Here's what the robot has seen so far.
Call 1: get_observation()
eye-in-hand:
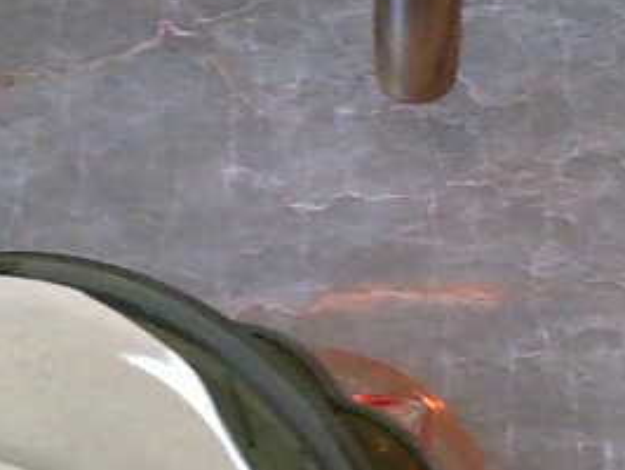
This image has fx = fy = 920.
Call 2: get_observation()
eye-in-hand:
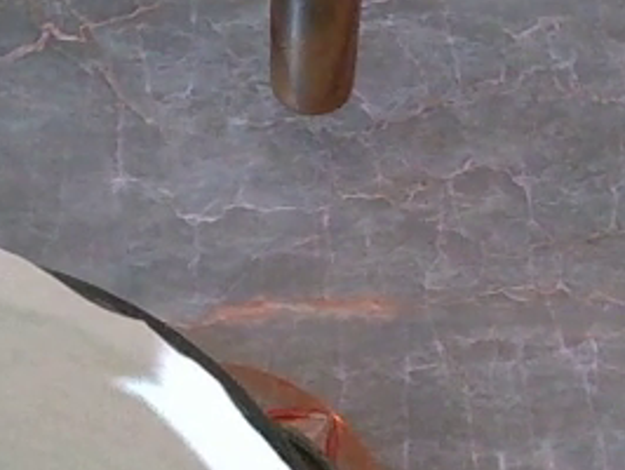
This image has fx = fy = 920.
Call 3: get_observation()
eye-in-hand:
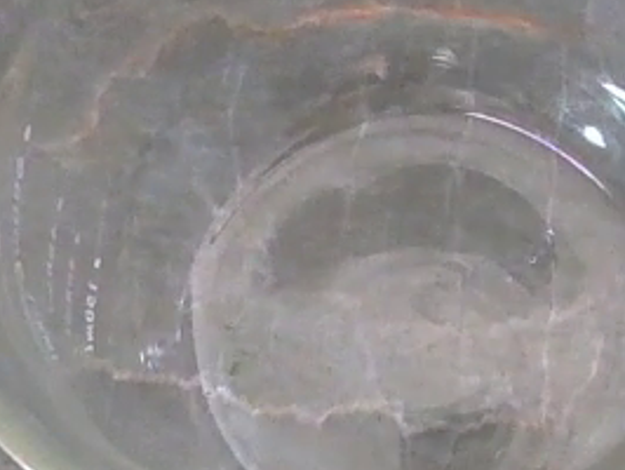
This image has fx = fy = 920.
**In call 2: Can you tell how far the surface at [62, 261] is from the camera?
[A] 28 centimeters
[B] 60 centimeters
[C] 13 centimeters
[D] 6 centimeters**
A

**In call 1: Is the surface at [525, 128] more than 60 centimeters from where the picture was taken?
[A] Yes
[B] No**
B

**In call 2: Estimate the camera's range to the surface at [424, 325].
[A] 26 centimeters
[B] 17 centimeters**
A

